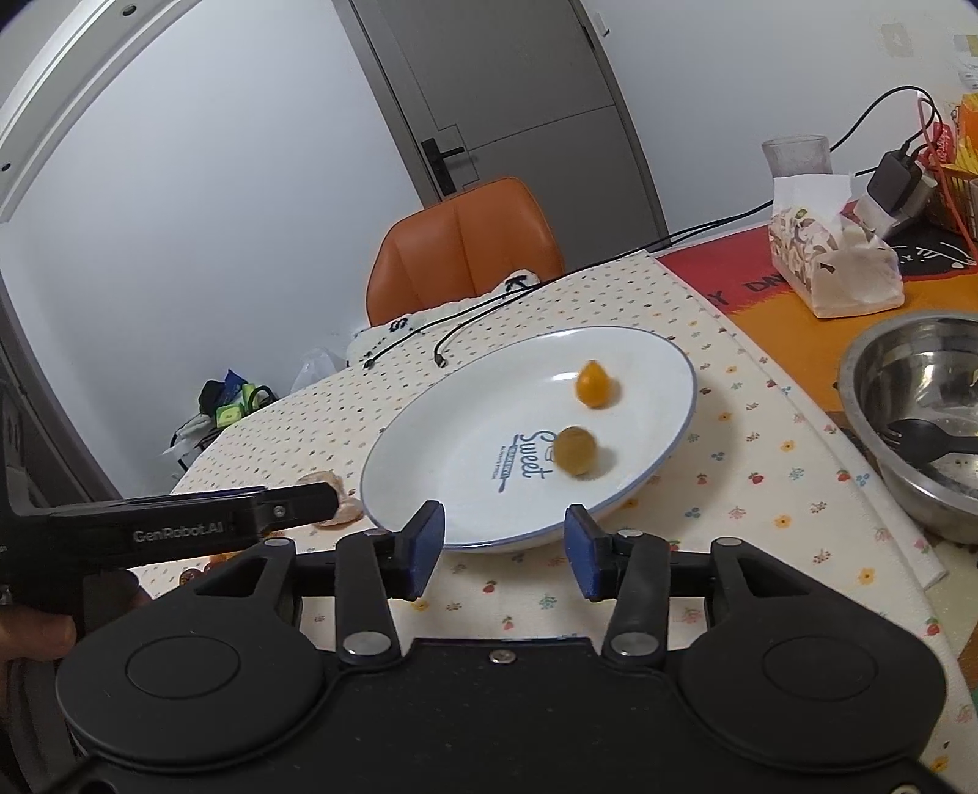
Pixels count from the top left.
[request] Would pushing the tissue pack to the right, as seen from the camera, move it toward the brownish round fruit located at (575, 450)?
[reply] no
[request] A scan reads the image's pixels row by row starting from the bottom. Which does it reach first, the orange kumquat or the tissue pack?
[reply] the orange kumquat
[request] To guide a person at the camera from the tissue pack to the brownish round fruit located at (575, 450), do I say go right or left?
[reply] left
